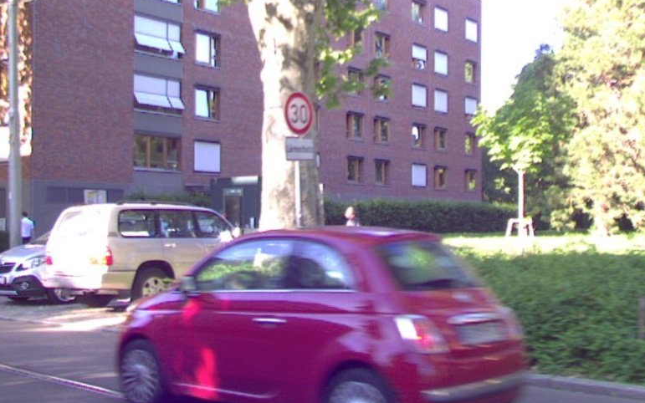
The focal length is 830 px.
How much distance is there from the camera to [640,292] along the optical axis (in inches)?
361

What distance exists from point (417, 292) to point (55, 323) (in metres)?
9.77

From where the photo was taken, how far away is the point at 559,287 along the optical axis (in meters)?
5.60

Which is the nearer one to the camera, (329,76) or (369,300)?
(369,300)

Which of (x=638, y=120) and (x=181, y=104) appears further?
(x=181, y=104)

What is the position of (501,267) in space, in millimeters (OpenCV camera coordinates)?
(1157, 417, 5334)

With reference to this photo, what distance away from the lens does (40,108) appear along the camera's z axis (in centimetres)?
3930

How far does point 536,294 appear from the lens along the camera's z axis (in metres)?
5.20

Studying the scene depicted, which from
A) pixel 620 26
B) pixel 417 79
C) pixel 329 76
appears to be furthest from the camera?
pixel 417 79

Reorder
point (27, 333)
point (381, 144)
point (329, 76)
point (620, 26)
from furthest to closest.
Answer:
1. point (381, 144)
2. point (620, 26)
3. point (329, 76)
4. point (27, 333)

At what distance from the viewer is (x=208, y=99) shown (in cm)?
4766

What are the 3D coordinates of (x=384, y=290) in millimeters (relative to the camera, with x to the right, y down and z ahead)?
(401, 546, 5290)

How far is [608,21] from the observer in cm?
3957

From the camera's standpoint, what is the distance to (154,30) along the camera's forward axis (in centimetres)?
4485

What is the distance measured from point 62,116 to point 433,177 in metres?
34.2

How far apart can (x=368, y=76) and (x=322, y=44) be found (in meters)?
1.10

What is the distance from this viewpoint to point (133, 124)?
1713 inches

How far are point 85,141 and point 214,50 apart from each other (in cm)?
1060

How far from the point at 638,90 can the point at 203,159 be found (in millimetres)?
23277

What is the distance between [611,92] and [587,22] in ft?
11.7

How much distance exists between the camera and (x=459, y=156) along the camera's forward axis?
69720mm

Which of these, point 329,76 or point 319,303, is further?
point 329,76

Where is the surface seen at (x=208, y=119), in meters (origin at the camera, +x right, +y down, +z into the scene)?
(-6.40, -4.51, 47.61)
